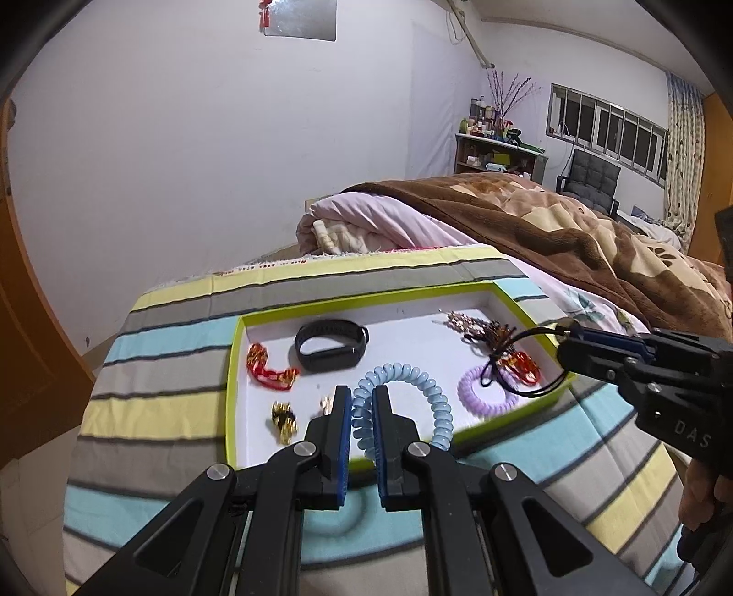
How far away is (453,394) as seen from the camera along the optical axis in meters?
0.22

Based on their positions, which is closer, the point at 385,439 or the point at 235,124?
the point at 385,439

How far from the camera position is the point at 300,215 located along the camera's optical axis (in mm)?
1347

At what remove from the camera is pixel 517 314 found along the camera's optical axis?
10.63 inches

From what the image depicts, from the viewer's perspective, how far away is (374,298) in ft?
0.91

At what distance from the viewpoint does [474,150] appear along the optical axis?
2.03 m

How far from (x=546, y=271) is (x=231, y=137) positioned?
120.3cm

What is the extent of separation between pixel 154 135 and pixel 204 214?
42.8 cm

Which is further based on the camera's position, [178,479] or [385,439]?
[178,479]

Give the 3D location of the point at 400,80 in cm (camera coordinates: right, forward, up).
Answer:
(22.7, 126.5, 148.2)

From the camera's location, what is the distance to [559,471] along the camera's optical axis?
160 millimetres

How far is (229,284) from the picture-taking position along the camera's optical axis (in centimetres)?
34.5

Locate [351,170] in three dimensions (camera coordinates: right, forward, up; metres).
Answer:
(-0.069, 1.420, 0.836)

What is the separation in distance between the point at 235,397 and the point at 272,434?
39mm

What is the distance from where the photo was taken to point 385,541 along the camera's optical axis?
0.445 feet

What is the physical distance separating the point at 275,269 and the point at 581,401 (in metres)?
0.40

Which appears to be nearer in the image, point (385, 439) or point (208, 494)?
point (208, 494)
